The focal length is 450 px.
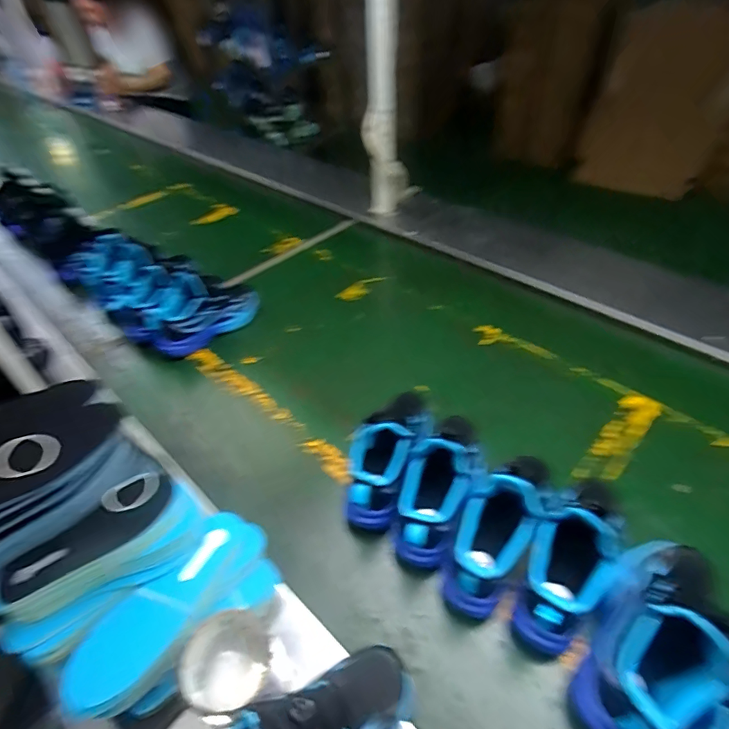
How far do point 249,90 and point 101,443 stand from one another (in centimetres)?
249.1

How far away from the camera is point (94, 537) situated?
1.516ft

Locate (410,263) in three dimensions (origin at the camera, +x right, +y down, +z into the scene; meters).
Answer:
(0.110, -0.241, 1.087)

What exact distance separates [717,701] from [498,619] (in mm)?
209

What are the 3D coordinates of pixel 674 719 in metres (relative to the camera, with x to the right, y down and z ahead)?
(0.273, 0.313, 0.401)

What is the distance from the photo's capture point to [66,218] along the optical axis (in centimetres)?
117.7

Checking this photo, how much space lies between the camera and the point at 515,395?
0.791 m

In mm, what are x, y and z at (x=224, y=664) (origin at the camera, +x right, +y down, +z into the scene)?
(-135, 290, 439)

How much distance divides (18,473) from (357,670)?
38.6 centimetres

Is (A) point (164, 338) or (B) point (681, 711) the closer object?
(B) point (681, 711)

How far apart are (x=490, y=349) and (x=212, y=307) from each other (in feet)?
1.799

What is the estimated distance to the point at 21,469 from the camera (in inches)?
18.05

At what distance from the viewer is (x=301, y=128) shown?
2158 mm

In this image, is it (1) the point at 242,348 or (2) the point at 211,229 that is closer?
(1) the point at 242,348

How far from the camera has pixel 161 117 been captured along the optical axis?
1.875 metres

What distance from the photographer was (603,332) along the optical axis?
2.953 feet

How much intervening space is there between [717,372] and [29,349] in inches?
48.35

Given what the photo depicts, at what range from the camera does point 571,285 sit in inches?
37.36

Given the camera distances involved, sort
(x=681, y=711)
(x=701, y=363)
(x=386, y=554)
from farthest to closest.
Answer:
(x=701, y=363) > (x=386, y=554) > (x=681, y=711)

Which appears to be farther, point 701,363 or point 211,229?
point 211,229

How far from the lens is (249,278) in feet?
3.535

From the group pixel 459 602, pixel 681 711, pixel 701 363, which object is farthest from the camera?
pixel 701 363

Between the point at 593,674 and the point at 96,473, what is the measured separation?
543 mm
